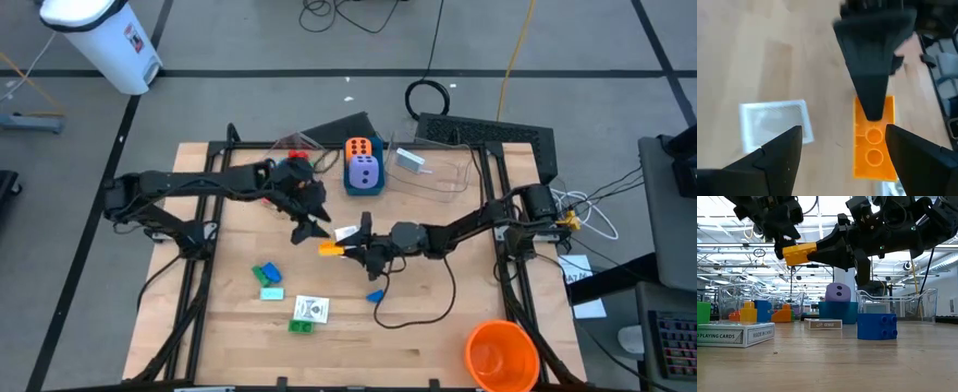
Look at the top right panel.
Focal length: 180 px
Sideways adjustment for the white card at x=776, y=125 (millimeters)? Left: 80 mm.
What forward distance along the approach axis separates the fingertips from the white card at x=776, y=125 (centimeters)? 11.7 cm.
